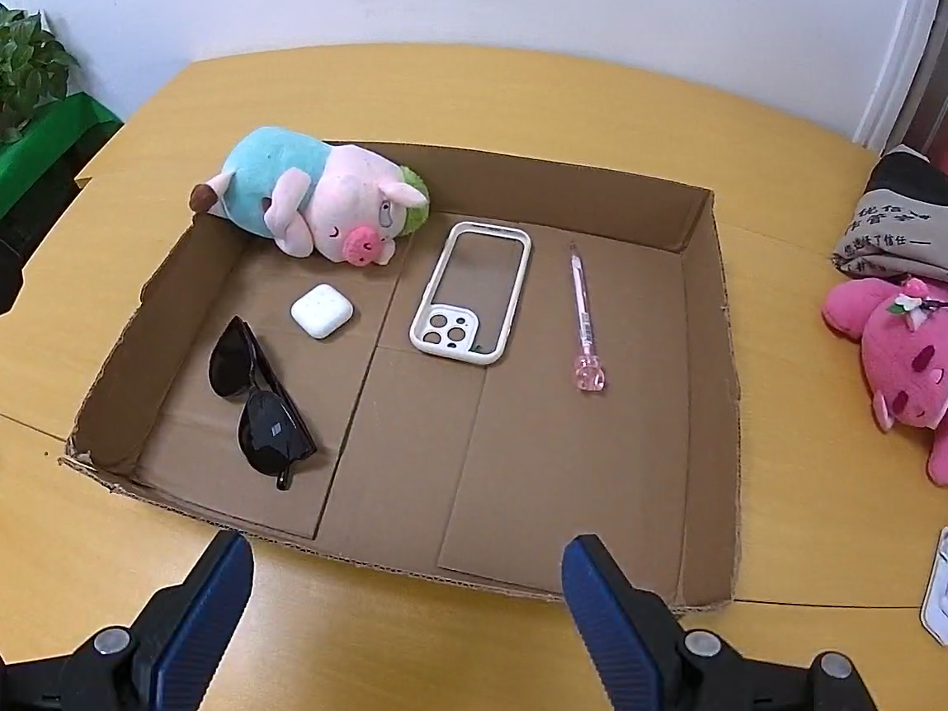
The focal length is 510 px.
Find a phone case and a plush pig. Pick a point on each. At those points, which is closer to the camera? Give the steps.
Phone case: at (469, 303), depth ≈ 41.7 cm
Plush pig: at (290, 188), depth ≈ 37.5 cm
Comparison: 37.5 < 41.7
Answer: plush pig
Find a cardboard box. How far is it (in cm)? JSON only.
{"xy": [445, 471], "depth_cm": 35.2}
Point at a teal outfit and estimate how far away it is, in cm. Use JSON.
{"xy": [267, 151], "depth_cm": 37.1}
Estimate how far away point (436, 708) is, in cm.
28.0
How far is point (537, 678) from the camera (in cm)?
28.3
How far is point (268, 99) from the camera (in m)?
0.658
